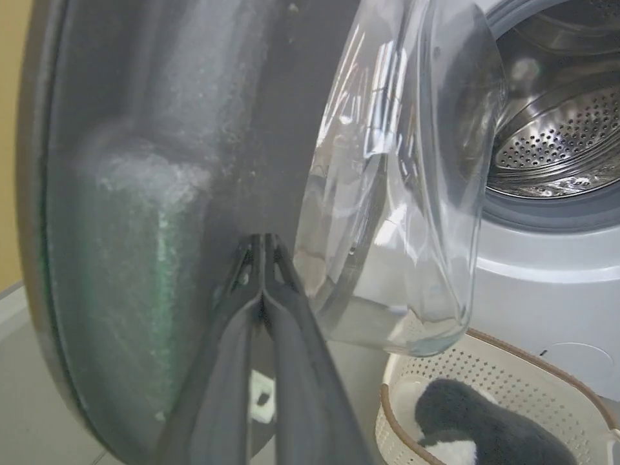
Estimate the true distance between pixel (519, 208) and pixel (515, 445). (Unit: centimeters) 33.0 cm.
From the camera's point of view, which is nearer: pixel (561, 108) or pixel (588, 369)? Pixel (588, 369).
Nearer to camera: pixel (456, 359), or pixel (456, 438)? Pixel (456, 438).
